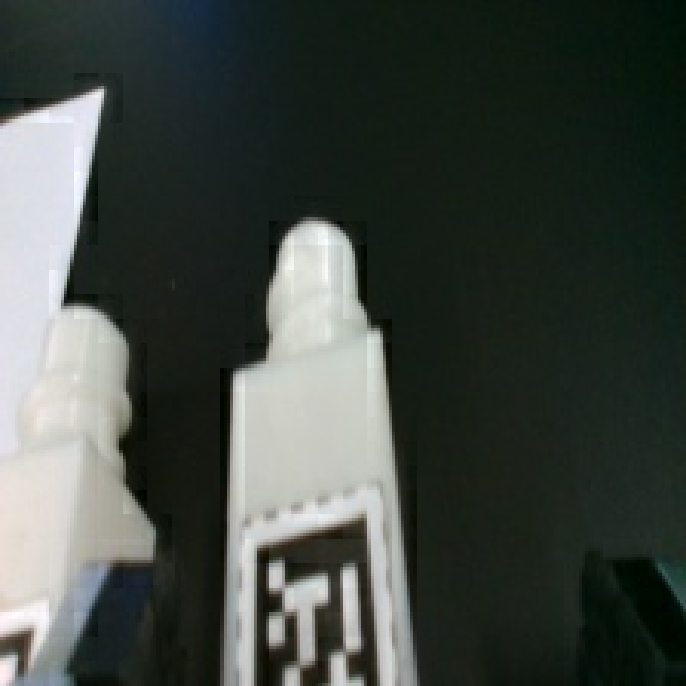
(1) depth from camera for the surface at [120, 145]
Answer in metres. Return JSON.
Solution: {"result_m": 0.174}
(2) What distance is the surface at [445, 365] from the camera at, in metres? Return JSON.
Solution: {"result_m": 0.122}
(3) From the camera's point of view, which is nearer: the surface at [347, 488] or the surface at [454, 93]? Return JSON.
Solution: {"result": "surface at [347, 488]"}
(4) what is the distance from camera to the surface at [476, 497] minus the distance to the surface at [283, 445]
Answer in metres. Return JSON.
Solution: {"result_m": 0.024}
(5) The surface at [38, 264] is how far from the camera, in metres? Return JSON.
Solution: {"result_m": 0.159}
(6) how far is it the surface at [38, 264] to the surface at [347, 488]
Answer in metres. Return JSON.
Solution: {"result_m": 0.131}
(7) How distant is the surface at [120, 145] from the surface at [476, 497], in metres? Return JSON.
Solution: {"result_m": 0.140}
